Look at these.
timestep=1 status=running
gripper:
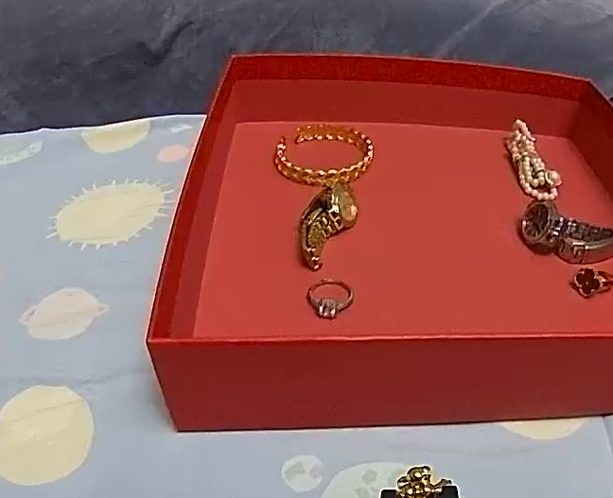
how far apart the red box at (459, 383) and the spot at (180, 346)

9.3 centimeters.

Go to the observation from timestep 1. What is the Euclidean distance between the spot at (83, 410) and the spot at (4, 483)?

4.4 centimeters.

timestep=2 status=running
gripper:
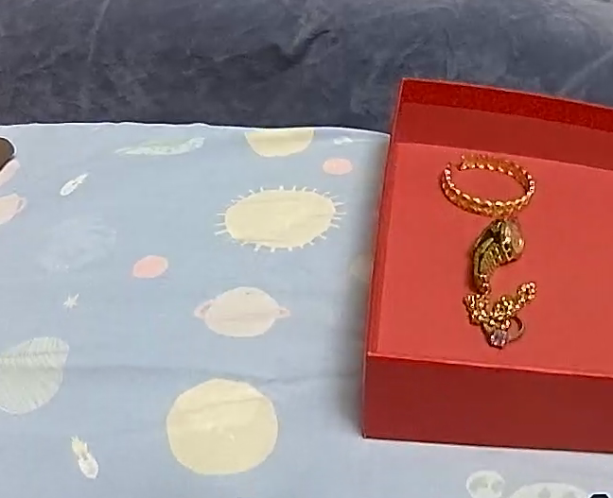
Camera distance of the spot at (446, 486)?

19.9 centimeters.

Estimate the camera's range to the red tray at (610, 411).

18.6 centimeters.

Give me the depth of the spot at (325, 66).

79.5 centimeters.

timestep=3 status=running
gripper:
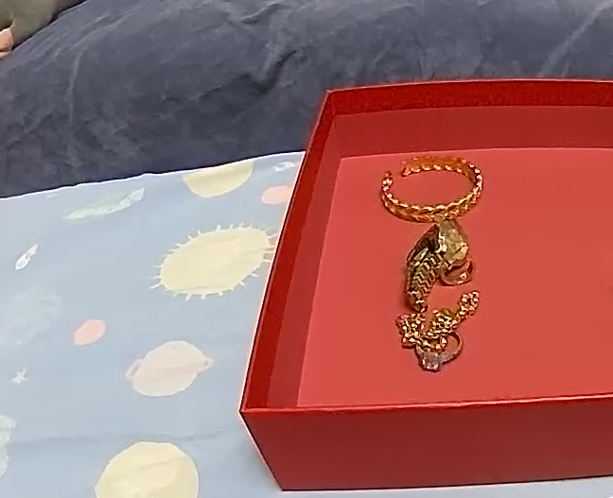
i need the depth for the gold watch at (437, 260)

27.2 centimeters.

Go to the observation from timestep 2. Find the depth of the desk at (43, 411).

23.2 centimeters.

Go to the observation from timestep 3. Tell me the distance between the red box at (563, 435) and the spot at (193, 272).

21.4 centimeters.

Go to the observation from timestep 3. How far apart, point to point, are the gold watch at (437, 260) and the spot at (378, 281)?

3.0 centimeters.

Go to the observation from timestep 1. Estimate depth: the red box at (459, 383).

19.0 centimeters.

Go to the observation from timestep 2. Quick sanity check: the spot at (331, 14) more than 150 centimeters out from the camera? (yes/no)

No.

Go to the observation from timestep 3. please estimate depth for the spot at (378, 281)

28.1 centimeters.

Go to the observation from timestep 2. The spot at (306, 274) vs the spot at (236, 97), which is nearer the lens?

The spot at (306, 274).

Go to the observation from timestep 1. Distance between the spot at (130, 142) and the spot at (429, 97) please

19.6 centimeters.

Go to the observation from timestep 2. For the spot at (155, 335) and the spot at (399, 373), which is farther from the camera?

The spot at (155, 335).

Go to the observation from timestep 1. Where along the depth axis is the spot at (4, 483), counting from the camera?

18.7 centimeters.

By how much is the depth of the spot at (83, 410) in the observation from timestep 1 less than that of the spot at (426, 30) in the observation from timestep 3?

50.4 centimeters.

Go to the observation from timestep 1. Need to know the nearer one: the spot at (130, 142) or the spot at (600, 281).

The spot at (600, 281).

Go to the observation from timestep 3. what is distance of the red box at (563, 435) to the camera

16.1 centimeters.

